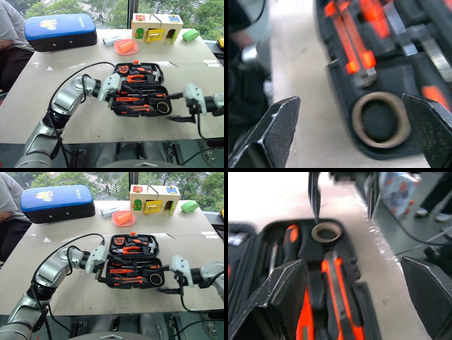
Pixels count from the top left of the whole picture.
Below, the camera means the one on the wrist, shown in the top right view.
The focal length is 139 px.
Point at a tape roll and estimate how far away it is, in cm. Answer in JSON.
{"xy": [380, 121], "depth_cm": 13.1}
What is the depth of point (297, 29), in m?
0.22
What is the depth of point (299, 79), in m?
0.18
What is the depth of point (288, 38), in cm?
21.6
